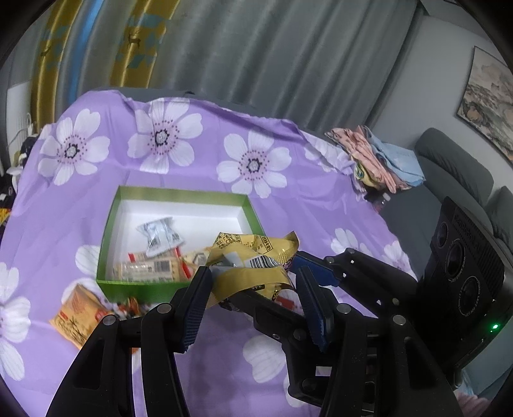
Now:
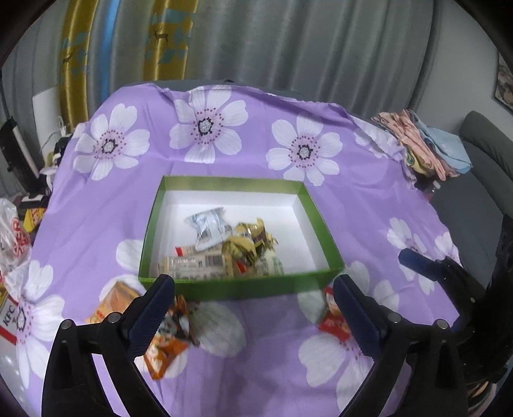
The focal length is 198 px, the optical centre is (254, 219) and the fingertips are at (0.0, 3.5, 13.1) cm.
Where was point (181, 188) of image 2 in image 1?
[135, 198]
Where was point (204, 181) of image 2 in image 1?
[155, 192]
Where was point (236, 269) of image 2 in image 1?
[182, 274]
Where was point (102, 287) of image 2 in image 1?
[63, 290]
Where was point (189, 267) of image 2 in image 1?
[140, 271]
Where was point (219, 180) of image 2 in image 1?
[169, 192]
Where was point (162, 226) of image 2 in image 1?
[116, 233]
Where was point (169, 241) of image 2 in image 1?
[123, 247]
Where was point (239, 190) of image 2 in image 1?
[187, 202]
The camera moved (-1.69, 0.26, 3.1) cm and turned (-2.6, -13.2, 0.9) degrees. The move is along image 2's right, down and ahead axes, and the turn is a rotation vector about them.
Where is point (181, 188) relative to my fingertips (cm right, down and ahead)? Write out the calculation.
In image 1: (135, 198)
Lens distortion: too large to triangulate
Depth ~ 34.1 cm
Right of the camera ~ -13.3 cm
Down from the camera ~ -5.6 cm
Offset = (right, down, depth) - fingertips = (-13.3, -5.6, 34.1) - (0.0, 3.5, 13.1) = (-13.3, -9.1, 21.0) cm
Is that point where the fingertips would close? no
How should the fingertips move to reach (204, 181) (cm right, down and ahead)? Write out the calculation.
In image 1: (155, 192)
Lens distortion: too large to triangulate
Depth ~ 33.9 cm
Right of the camera ~ -9.0 cm
Down from the camera ~ -6.6 cm
Offset = (right, down, depth) - fingertips = (-9.0, -6.6, 33.9) - (0.0, 3.5, 13.1) = (-9.0, -10.1, 20.8) cm
Is that point where the fingertips would close? no
